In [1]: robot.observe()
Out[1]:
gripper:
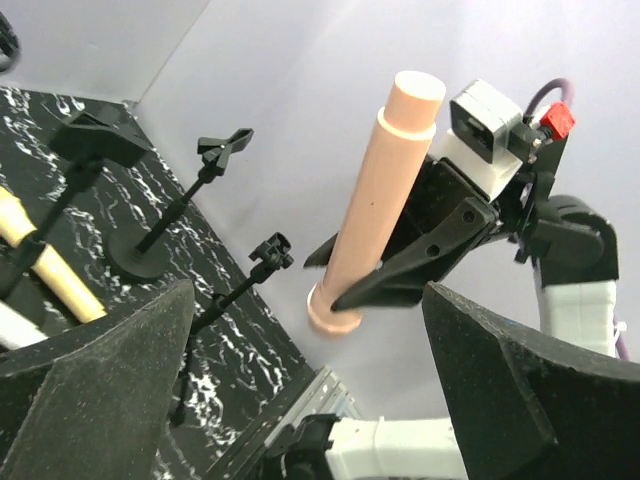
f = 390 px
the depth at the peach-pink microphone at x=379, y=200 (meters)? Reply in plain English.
In this image, the depth of the peach-pink microphone at x=379, y=200 is roughly 0.221 m.
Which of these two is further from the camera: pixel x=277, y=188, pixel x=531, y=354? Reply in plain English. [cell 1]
When pixel x=277, y=188 and pixel x=531, y=354 are compared by camera distance, the farther is pixel x=277, y=188.
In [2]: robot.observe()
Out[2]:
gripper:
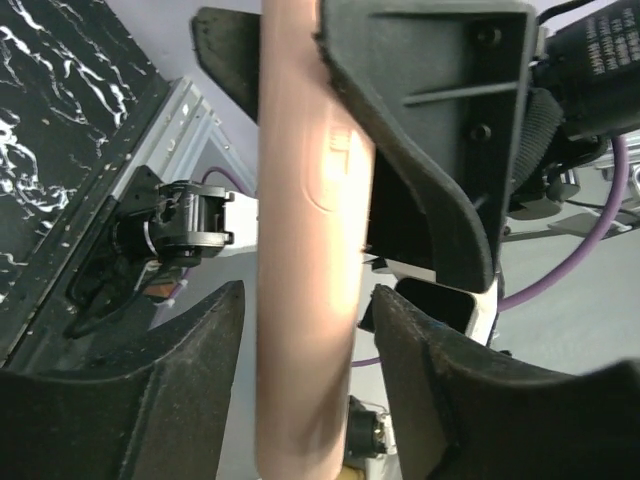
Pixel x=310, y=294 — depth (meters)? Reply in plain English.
Seen from the camera, pixel x=310, y=294 lies at a depth of 0.107 m.
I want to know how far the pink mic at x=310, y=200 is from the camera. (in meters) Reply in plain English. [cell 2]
Relative to the camera, the pink mic at x=310, y=200 sits at a depth of 0.101 m.
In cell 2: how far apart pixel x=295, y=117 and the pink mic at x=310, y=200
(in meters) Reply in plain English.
The pink mic at x=310, y=200 lies at a distance from pixel x=295, y=117 of about 0.021 m.
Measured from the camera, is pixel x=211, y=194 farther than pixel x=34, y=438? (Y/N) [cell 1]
Y.
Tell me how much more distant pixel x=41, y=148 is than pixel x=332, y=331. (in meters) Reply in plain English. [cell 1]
The offset in depth of pixel x=41, y=148 relative to pixel x=332, y=331 is 0.333 m.
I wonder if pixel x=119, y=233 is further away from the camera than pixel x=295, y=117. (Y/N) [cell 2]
Y.
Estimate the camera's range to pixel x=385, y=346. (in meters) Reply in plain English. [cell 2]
The camera is separated from pixel x=385, y=346 by 0.126 m.
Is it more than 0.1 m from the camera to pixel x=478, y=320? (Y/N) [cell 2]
Y.
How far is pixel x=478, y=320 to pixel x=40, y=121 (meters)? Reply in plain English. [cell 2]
The distance of pixel x=478, y=320 from pixel x=40, y=121 is about 0.448 m.
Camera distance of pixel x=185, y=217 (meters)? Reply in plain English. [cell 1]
The distance between the camera and pixel x=185, y=217 comes out to 0.804 m.
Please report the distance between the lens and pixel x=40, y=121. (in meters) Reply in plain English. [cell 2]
Along the camera's viewing axis, pixel x=40, y=121 is 0.399 m out.
